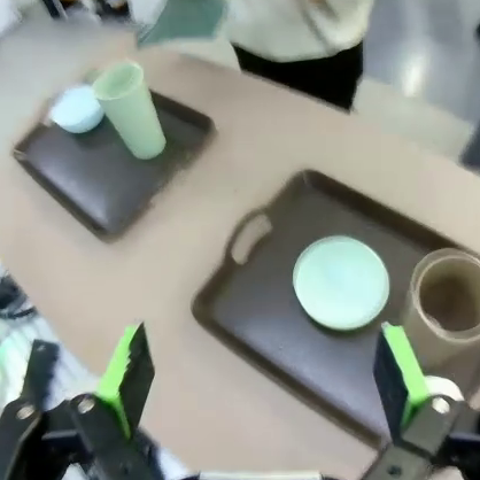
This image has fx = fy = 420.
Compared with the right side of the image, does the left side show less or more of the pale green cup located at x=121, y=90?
More
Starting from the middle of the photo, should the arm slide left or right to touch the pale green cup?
Left
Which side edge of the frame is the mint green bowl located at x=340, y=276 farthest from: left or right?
Left
